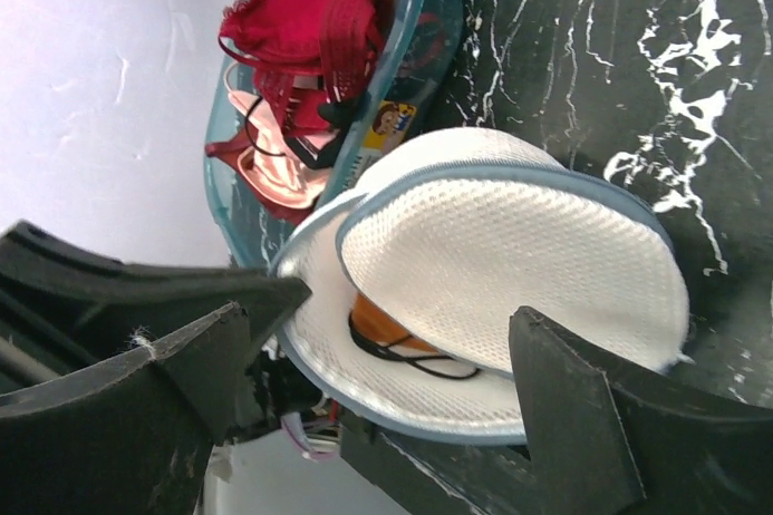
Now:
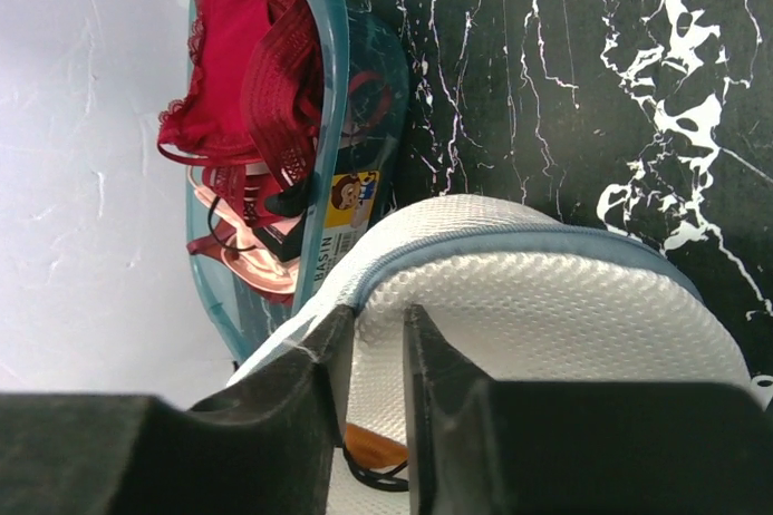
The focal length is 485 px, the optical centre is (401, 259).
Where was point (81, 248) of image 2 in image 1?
[94, 129]
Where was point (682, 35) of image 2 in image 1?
[709, 37]
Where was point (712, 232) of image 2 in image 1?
[694, 202]
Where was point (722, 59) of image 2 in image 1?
[735, 63]
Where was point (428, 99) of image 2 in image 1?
[475, 52]
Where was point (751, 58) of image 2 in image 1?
[757, 66]
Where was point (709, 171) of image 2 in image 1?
[704, 152]
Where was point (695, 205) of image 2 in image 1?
[686, 178]
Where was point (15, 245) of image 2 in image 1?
[30, 111]
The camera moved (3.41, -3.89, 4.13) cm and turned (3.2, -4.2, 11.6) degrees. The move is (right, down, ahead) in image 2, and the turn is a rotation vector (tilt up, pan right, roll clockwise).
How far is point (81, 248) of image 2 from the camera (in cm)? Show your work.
In image 1: (94, 129)
Lens distortion: small
With the camera's turn undone = (94, 129) rotated by (-3.2, 4.2, -11.6) degrees = (128, 220)
Shift in x = 128 - 81 = 47 px
Pixels from centre = 128 - 401 = -273 px
Depth = (focal length * move right - pixels from centre * move ahead) / shift = (485 * 3.41 - (-273) * 4.13) / 47 = (1653.85 - (-1127.49)) / 47 = 2781.34 / 47 = 59.2 cm
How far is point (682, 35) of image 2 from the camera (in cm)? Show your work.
In image 1: (709, 37)
Lens distortion: small
With the camera's turn undone = (709, 37) rotated by (-3.2, 4.2, -11.6) degrees = (701, -2)
Shift in y = -2 - 35 = -37 px
Pixels from centre = -2 - 259 = -261 px
Depth = (focal length * move down - pixels from centre * move ahead) / shift = (485 * (-3.89) - (-261) * 4.13) / (-37) = (-1886.65 - (-1077.93)) / (-37) = -808.72 / (-37) = 21.9 cm
